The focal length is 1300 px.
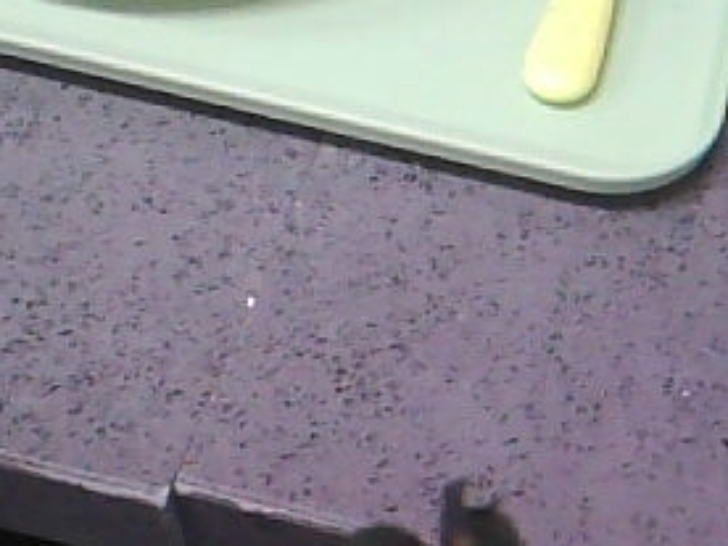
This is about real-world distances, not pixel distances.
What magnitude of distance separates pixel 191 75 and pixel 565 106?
111 millimetres

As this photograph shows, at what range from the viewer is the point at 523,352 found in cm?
33.6

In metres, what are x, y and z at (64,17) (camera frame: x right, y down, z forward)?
(-0.093, -0.080, 0.409)

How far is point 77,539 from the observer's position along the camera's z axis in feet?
1.099

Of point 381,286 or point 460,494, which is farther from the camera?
point 381,286

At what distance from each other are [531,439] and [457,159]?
8.9cm

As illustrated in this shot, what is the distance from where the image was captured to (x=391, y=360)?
1.100 ft

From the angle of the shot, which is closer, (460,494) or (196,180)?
(460,494)

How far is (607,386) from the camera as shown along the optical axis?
33.0cm

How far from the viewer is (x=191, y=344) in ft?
1.111

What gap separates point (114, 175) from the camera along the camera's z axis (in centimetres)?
37.4

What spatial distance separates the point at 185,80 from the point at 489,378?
126 millimetres

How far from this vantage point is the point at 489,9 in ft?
1.356

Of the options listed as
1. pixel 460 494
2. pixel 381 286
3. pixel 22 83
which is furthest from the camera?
pixel 22 83

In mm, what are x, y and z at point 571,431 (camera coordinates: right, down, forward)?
(52, 39, 322)

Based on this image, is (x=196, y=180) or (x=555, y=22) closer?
(x=196, y=180)

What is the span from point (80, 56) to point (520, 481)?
180 millimetres

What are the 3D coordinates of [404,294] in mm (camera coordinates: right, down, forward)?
(11, 6, 348)

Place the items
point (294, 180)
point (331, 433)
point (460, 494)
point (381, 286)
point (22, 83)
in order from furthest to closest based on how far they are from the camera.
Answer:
point (22, 83) → point (294, 180) → point (381, 286) → point (331, 433) → point (460, 494)

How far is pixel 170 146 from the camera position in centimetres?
38.1

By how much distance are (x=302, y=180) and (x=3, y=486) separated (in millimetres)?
116

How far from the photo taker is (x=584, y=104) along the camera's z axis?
388 millimetres

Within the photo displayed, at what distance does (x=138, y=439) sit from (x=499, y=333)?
3.79 inches
